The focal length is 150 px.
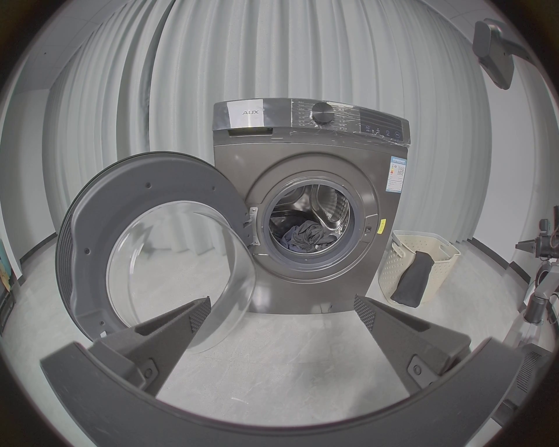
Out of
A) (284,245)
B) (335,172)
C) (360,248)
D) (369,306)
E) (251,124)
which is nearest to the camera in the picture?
(369,306)

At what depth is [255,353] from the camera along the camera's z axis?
0.485m

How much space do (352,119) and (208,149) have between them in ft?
2.717

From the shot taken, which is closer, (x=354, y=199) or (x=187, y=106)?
(x=354, y=199)

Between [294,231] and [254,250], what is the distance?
0.726 ft

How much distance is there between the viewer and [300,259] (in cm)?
57.2

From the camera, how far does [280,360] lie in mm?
461

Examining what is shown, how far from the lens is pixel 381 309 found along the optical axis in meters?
0.066

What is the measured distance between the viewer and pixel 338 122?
33.9 centimetres

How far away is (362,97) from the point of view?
28.11 inches

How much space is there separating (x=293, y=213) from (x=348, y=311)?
58.2cm

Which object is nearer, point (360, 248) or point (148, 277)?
point (360, 248)

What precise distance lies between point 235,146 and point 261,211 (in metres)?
0.203

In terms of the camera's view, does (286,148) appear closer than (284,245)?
Yes

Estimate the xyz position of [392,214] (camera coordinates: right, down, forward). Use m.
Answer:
(0.391, -0.027, 0.444)

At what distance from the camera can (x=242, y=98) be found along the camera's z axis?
711 millimetres

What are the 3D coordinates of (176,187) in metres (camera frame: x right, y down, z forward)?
(-0.173, -0.060, 0.222)

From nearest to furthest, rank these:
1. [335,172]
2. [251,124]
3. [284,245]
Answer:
[251,124] → [335,172] → [284,245]

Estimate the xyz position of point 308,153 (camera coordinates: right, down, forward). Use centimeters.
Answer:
(8.0, -19.1, 39.0)

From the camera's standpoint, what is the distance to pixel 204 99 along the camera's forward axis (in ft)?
2.273

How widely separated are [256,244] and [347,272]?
1.204ft

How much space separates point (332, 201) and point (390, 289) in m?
0.590

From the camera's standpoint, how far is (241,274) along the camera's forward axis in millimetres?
359
